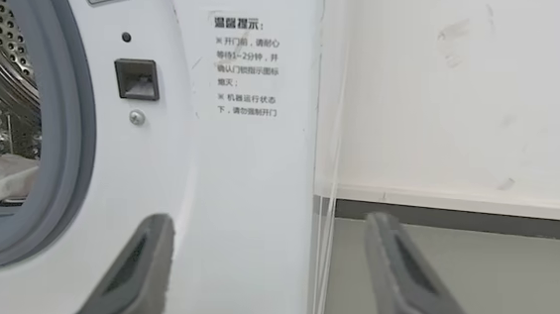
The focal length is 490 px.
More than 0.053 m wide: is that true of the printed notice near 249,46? No
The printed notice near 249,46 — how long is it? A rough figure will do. Approx. 0.05 m
